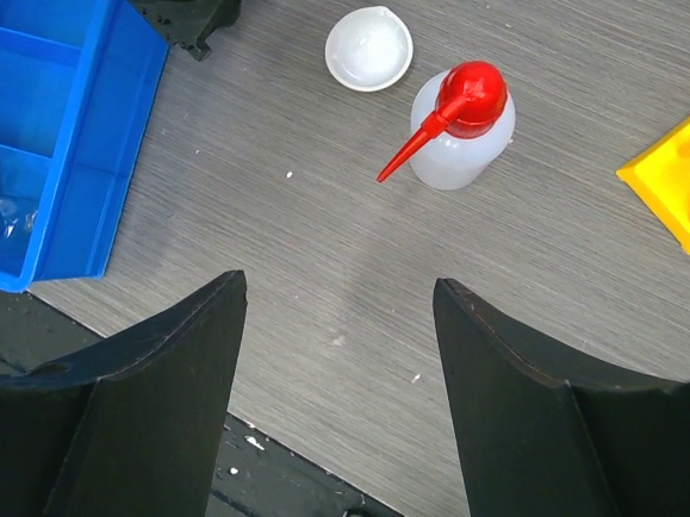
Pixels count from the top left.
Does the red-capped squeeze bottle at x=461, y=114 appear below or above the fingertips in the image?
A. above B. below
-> A.
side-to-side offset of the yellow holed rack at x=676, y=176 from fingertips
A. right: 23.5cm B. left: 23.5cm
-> A.
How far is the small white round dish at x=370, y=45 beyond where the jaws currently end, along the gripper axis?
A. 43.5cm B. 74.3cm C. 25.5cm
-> C.
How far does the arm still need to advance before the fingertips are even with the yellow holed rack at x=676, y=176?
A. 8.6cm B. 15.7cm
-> B.
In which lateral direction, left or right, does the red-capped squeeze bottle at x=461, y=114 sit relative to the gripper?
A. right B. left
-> A.
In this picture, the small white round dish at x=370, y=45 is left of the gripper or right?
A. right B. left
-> A.
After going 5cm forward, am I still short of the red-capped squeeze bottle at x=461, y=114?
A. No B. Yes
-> B.
